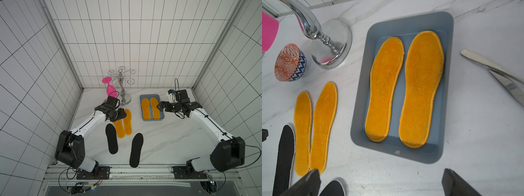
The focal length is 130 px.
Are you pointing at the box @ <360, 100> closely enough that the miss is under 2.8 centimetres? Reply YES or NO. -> NO.
